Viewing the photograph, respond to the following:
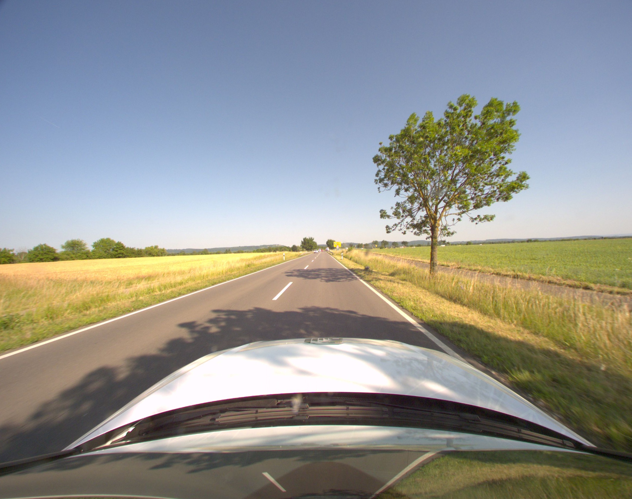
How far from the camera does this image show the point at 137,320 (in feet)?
17.6

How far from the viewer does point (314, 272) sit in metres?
16.0

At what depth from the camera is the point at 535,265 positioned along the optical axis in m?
14.6

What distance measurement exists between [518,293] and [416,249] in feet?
147

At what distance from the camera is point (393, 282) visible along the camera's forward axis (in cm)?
1056

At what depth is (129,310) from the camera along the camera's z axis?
6315 mm

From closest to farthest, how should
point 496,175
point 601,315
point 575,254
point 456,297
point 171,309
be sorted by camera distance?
1. point 601,315
2. point 171,309
3. point 456,297
4. point 496,175
5. point 575,254

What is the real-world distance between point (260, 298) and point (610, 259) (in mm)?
23174

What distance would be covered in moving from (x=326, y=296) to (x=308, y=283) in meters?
3.02

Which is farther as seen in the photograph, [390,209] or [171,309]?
[390,209]

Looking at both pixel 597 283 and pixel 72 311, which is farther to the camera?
pixel 597 283

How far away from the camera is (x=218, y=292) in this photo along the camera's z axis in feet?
29.6

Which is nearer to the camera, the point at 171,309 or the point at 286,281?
the point at 171,309

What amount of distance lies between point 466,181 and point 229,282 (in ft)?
38.1

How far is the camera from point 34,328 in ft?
15.9

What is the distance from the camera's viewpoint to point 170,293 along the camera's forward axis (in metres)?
8.56

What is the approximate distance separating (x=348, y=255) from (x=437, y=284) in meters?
34.8

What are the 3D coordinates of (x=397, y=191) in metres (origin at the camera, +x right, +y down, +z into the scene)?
(4.00, -2.91, 12.22)

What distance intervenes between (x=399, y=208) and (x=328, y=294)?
6344 millimetres

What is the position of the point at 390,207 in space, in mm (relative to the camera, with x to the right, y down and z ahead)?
(3050, -1728, 10298)

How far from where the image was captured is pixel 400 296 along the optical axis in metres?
7.31

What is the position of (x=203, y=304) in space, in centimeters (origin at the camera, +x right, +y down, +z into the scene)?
(-343, 163, 695)

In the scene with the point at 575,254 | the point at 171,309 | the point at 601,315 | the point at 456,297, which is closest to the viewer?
the point at 601,315
